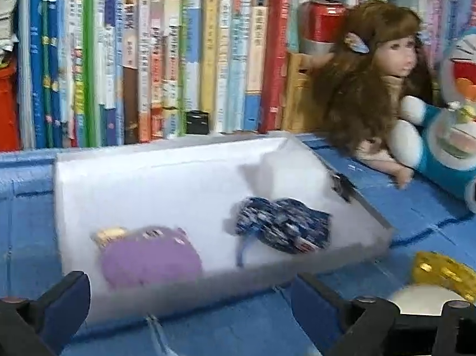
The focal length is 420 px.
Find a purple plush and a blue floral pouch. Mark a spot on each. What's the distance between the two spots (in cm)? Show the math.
Purple plush: pixel (149, 260), depth ≈ 31.5 cm
Blue floral pouch: pixel (283, 225), depth ≈ 37.0 cm
Offset across the image ≈ 11.7 cm
Depth offset = 37.0 - 31.5 = 5.5 cm
Total distance = sqrt(offset across the image^2 + depth offset^2) = sqrt(11.7^2 + 5.5^2) = 12.9 cm
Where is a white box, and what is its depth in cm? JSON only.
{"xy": [359, 257], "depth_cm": 36.0}
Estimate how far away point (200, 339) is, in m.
0.290
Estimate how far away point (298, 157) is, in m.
0.487
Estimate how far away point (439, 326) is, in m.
0.079
